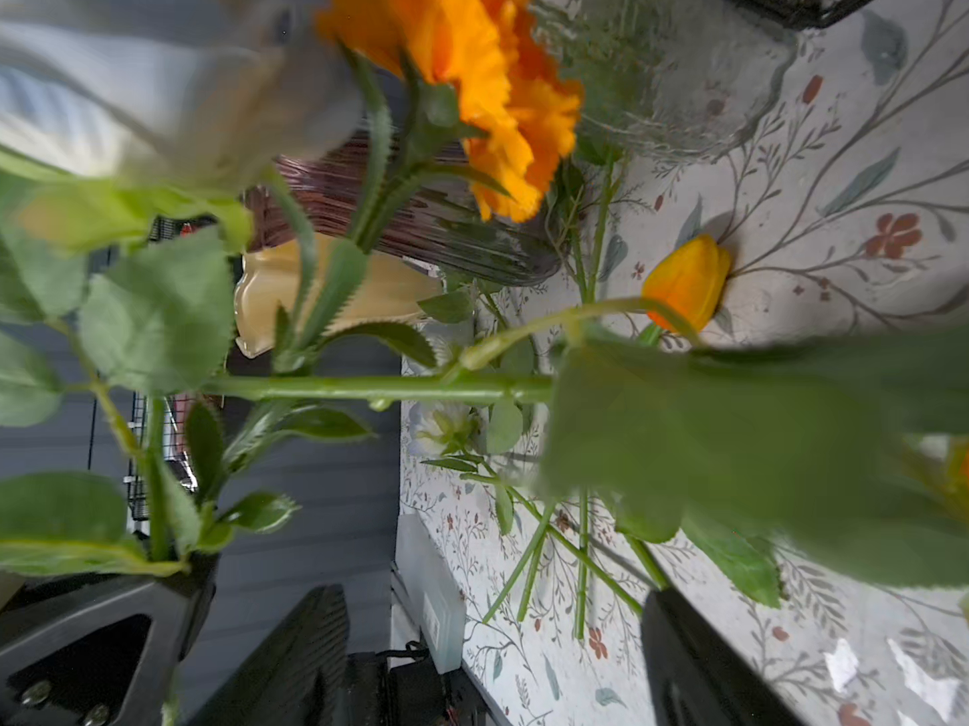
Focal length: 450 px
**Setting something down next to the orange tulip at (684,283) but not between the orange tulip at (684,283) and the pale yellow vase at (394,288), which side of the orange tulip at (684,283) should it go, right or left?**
right

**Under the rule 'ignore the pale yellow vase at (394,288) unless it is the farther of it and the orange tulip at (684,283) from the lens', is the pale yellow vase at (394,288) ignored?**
no

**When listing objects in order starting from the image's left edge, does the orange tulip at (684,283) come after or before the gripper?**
after

